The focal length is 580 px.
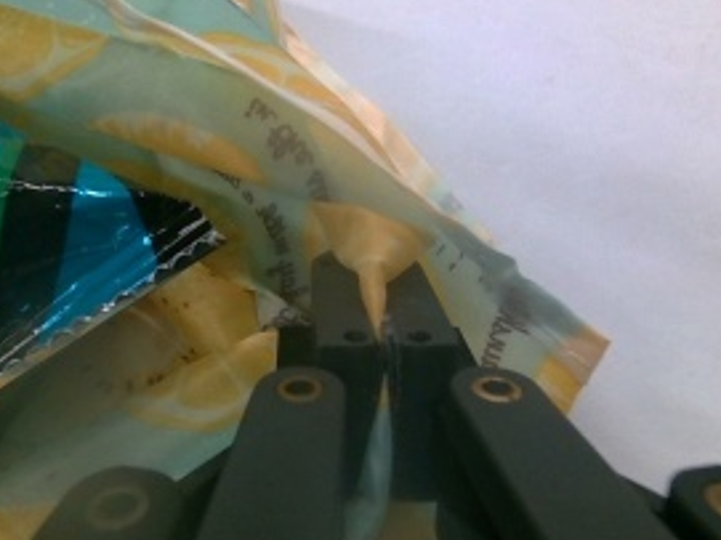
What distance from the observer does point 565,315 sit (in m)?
0.098

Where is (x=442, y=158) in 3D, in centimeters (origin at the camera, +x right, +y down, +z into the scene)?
(2.0, -2.7, 14.3)

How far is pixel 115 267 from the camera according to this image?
7.5 cm

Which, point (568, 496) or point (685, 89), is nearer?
point (568, 496)

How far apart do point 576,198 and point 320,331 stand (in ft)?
0.279

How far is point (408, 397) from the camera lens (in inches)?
3.07

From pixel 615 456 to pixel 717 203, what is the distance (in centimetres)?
6.6

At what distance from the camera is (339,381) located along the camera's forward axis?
70 mm

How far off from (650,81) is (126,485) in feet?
0.519

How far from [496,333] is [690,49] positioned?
118 millimetres

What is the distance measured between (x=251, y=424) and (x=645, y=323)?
0.092 m

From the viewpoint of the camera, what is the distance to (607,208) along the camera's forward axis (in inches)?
5.39

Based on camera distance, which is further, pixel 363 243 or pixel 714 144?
pixel 714 144

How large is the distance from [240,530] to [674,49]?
170 mm

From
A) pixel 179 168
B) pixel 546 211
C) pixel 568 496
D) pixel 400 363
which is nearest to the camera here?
pixel 568 496

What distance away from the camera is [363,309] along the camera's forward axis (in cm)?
8.5

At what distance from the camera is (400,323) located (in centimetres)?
8.2

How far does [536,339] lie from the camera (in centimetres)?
9.6

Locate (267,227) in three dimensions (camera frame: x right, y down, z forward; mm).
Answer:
(-16, -7, 97)

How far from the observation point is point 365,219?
0.310ft

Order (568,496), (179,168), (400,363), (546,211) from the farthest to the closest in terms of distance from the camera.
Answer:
(546,211) → (179,168) → (400,363) → (568,496)

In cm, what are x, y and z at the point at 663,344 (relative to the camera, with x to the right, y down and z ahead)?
(6.0, 1.5, 12.1)
